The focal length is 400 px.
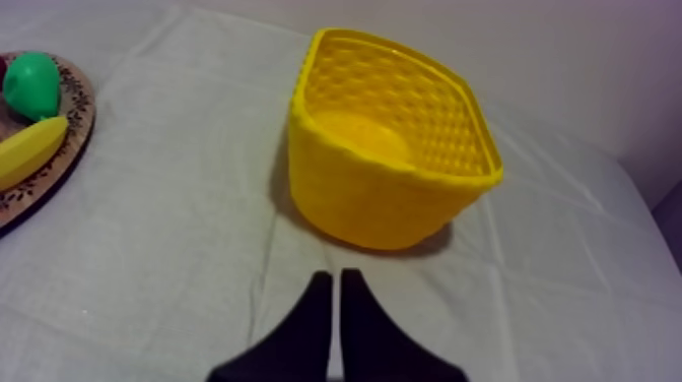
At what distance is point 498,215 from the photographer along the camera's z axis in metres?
0.44

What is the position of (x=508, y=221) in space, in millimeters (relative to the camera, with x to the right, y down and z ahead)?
(183, 34, 435)

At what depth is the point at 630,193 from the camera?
2.088 feet

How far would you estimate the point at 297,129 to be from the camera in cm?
26.6

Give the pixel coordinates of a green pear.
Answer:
(31, 85)

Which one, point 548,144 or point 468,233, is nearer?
point 468,233

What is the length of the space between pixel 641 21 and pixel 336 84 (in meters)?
0.59

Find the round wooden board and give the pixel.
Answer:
(62, 152)

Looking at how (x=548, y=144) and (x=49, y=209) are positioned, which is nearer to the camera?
(x=49, y=209)

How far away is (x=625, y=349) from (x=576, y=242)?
0.524ft

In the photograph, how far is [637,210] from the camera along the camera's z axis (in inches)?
23.55

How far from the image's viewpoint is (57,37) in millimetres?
405

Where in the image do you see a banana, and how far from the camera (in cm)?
[27,148], 24.4 cm

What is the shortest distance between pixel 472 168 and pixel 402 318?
0.481 ft

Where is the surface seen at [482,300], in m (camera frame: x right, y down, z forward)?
(0.121, 0.100, 0.342)

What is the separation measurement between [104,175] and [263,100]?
0.21 meters

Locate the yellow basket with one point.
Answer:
(391, 152)

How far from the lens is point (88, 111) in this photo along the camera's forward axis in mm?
320

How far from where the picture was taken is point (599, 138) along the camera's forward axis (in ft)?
2.29

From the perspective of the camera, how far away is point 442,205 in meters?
0.29

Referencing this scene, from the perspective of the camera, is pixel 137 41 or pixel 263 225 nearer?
pixel 263 225
